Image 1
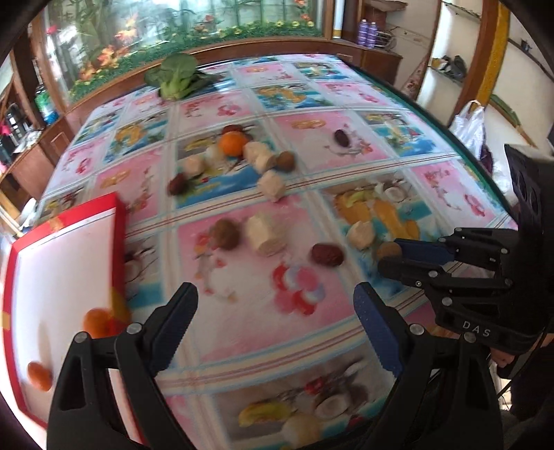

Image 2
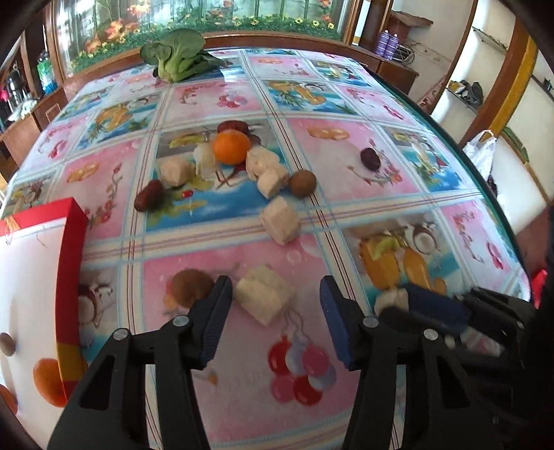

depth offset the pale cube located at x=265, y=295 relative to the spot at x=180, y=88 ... -16 cm
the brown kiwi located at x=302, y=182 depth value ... 15 cm
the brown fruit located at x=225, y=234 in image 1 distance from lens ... 16 cm
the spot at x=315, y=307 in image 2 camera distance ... 12 cm
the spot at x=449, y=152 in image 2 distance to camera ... 27 cm
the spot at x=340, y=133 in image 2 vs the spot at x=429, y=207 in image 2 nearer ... the spot at x=429, y=207 in image 2
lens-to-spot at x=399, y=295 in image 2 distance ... 11 cm
